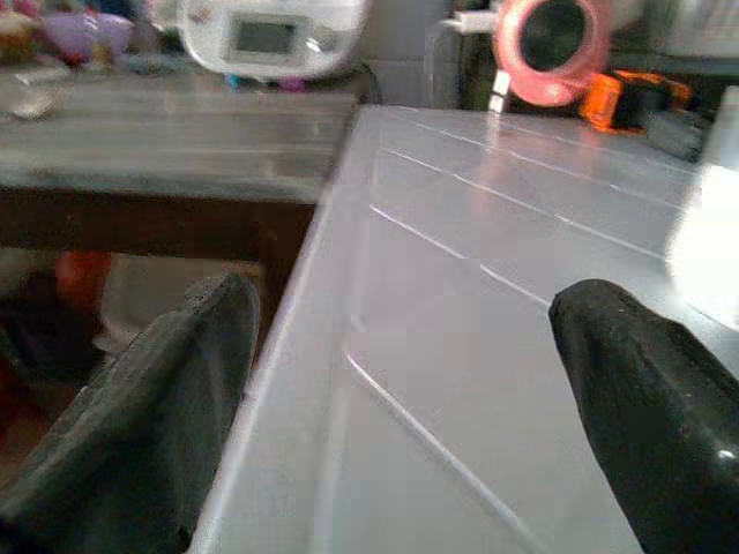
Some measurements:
[request] What's the camera depth reading for the spot at 31,132? Tell me briefly.
[reply] The camera is 46.9 centimetres from the spot at 31,132.
[request] Find the depth of the spot at 223,281. Tell me briefly.
[reply] I'd estimate 9.3 centimetres.
[request] how far away is the spot at 217,438 from the camera in this shot
Tell me briefly.
[reply] Maybe 8.0 centimetres.
[request] Say which is nearer to the lens: the spot at 538,102 or the spot at 28,349. Tell me briefly.
[reply] It's the spot at 538,102.
[request] Looking at this photo, what's the depth of the spot at 523,32? Tell me briefly.
[reply] Close to 58.2 centimetres.
[request] Depth reading at the spot at 393,254? Tell me briefly.
[reply] Depth: 27.5 centimetres.
